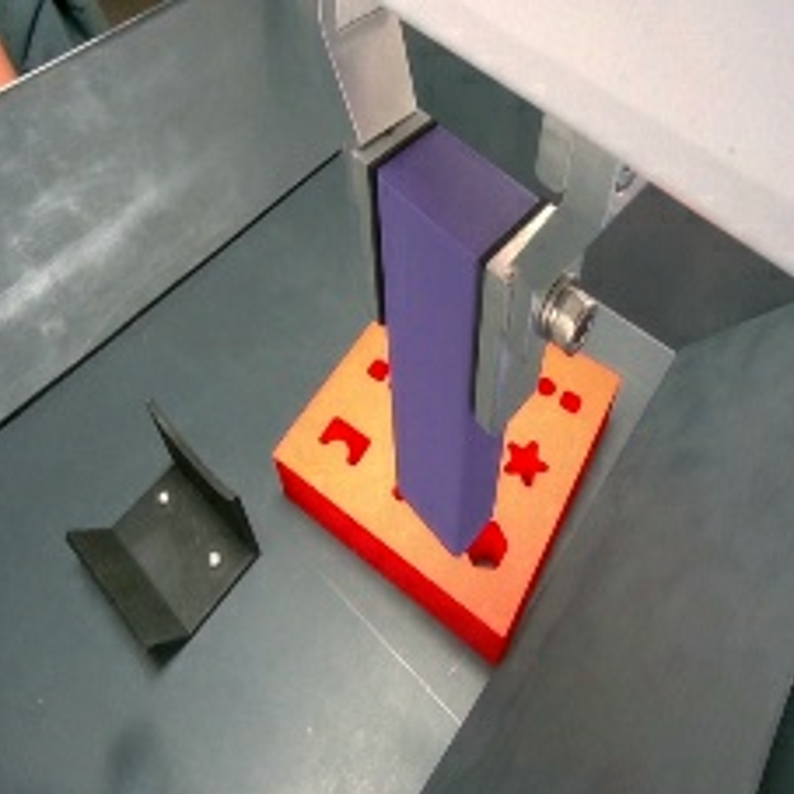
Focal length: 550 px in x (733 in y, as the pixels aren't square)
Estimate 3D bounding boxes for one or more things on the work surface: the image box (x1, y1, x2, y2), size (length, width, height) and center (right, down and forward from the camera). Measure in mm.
1. black metal bracket: [66, 402, 259, 651], [116, 106, 53], [-200, 103, 468] mm

